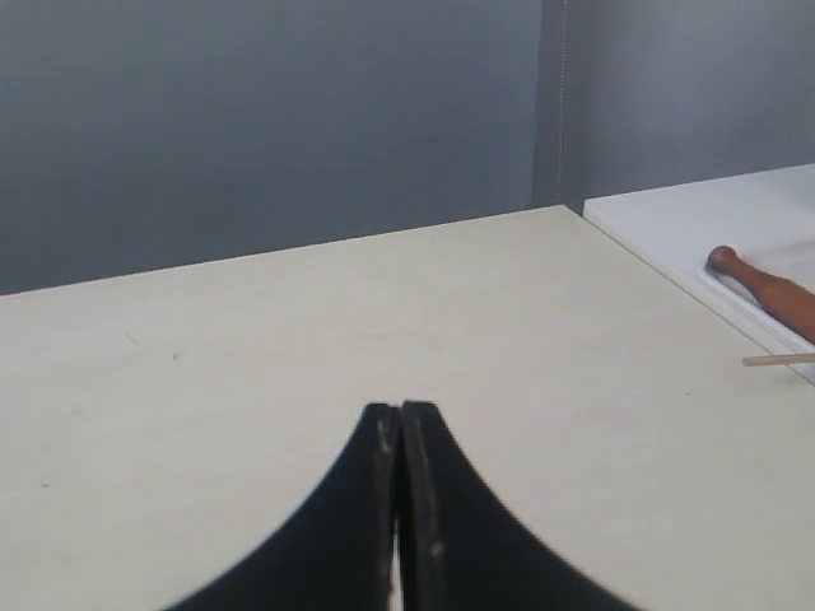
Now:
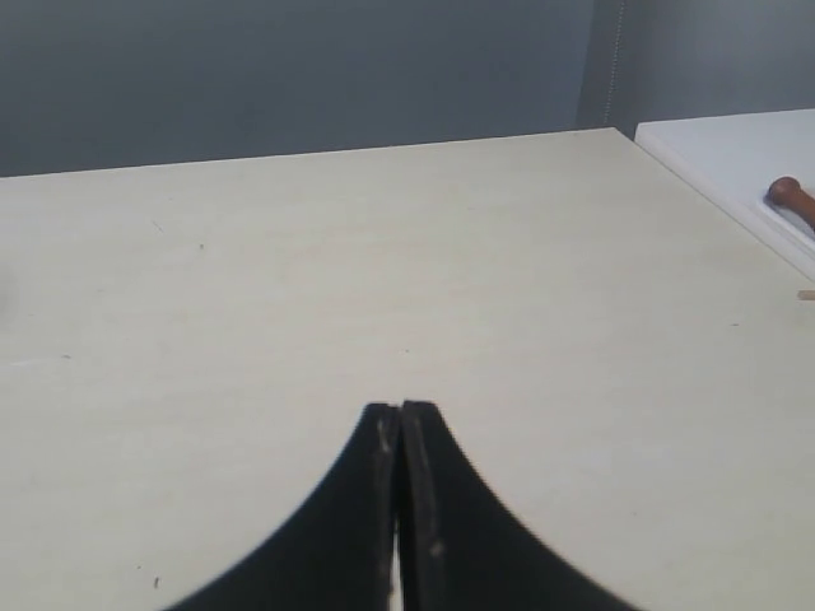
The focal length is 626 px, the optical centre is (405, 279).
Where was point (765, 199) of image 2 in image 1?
[707, 267]
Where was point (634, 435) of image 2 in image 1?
[604, 513]
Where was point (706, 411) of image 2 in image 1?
[669, 482]
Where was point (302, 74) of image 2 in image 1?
[268, 175]
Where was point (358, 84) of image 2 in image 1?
[322, 180]
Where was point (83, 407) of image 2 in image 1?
[65, 533]
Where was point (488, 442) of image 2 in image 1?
hidden
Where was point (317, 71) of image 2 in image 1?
[282, 172]
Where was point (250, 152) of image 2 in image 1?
[221, 251]
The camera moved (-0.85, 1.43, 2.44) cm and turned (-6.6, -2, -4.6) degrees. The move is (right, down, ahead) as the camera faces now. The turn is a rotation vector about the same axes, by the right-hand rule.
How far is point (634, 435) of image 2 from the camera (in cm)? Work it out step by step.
In image 1: (604, 513)
Lens distortion: small
Corrected for the turn = (604, 513) rotated by (6.6, 2, 4.6) degrees = (604, 451)
Disparity in x = 604 − 634 = -30 px
Pixels from centre = 604 − 405 = 199 px
Depth = (focal length × move right − pixels from centre × move ahead) / disparity = (626 × (-0.85) − 199 × 2.44) / (-30) = (-532.1 − 485.56) / (-30) = -1017.66 / (-30) = 33.9 cm
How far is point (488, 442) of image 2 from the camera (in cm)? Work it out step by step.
In image 1: hidden, so can't triangulate
Depth ≈ 34.0 cm
